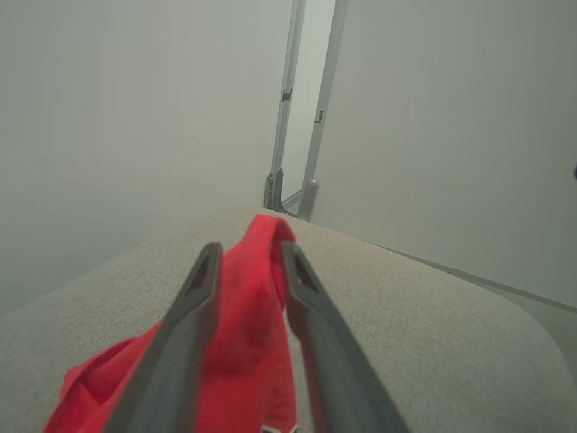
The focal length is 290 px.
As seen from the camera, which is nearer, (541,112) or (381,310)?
(381,310)

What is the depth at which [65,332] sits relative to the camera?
214 millimetres

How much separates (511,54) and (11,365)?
2.961 feet

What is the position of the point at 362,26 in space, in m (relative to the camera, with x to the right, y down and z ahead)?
(0.167, -0.432, 0.696)

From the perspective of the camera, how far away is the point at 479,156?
0.713 meters

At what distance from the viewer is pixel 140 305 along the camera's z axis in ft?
0.835

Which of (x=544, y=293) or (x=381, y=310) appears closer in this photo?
(x=381, y=310)

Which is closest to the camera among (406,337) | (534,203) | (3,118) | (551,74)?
(406,337)

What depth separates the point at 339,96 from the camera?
0.763 meters

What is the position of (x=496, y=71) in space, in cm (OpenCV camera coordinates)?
(42.9, -30.0, 64.9)

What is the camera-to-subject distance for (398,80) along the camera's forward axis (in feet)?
2.339

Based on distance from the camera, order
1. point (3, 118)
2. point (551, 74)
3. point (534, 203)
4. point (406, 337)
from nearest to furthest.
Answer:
point (406, 337), point (3, 118), point (551, 74), point (534, 203)

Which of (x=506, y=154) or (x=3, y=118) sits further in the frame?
(x=506, y=154)

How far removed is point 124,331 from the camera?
0.743 ft

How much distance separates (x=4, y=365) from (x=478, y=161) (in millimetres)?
866

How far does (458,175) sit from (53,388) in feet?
2.706

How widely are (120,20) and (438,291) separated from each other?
582 mm

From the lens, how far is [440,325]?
31.1 cm

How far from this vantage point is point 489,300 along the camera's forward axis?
0.363m

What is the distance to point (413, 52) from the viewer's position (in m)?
0.684

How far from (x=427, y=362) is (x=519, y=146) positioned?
24.62 inches

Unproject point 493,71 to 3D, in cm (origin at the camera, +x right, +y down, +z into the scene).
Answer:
(42.4, -30.1, 65.1)

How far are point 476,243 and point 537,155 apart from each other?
0.769ft
